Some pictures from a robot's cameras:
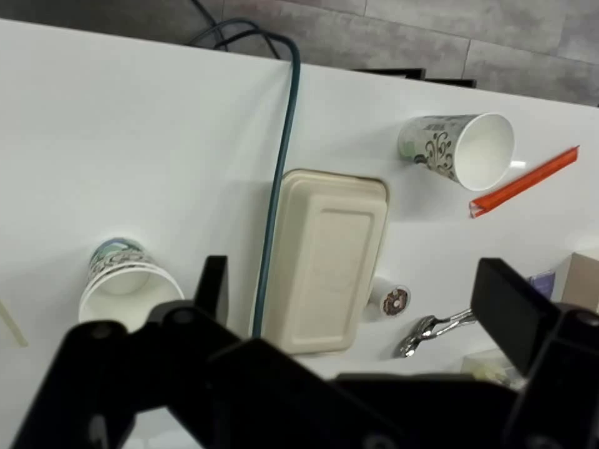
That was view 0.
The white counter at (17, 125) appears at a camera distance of 40.0 cm.
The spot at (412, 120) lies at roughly 59.5 cm from the camera.
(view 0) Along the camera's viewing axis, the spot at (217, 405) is 9.5 cm out.
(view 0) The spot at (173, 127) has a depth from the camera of 46.1 cm.
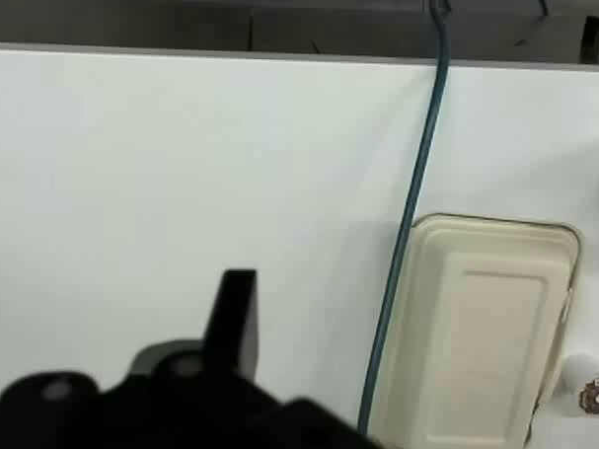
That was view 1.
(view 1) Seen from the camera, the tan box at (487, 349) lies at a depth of 59.2 cm.
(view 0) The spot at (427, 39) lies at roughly 158.6 cm from the camera.
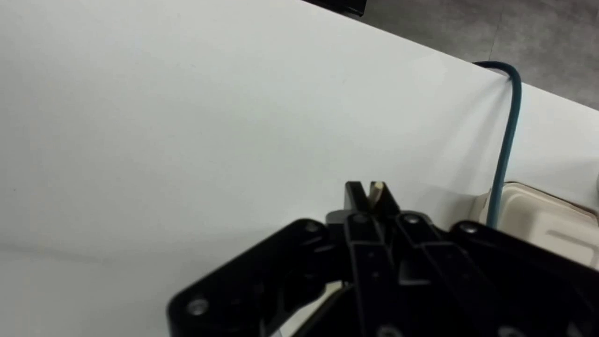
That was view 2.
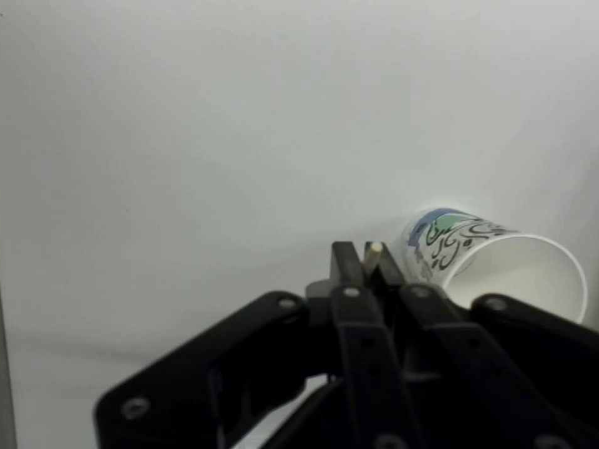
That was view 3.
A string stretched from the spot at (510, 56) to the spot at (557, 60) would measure 3.5 cm.
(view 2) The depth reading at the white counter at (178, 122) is 29.7 cm.
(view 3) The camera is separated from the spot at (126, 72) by 31.9 cm.
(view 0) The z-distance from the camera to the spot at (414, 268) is 67.6 cm.
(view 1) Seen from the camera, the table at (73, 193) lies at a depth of 60.3 cm.
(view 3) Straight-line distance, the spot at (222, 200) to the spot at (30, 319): 19.1 cm.
